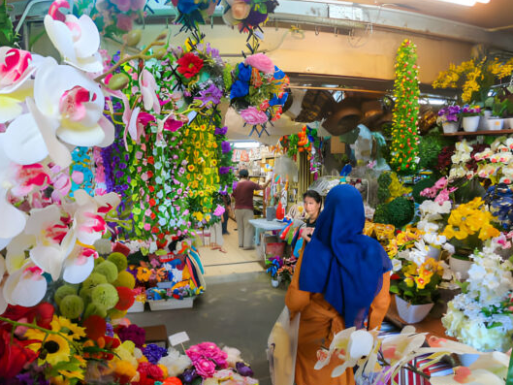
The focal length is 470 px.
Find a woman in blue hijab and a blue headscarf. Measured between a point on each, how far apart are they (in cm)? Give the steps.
Woman in blue hijab: pixel (335, 294), depth ≈ 203.7 cm
Blue headscarf: pixel (344, 257), depth ≈ 199.3 cm
Offset in the image plane ≈ 16.1 cm
Depth offset = 203.7 − 199.3 = 4.4 cm
Total distance = √(offset in the image plane² + depth offset²) = √(16.1² + 4.4²) = 16.7 cm
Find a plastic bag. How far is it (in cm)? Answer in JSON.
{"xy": [283, 352], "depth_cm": 225.1}
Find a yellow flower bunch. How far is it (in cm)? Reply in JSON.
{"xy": [470, 222], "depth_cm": 293.5}
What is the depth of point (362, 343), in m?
0.774
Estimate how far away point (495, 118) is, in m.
3.105
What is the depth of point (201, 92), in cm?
207.3
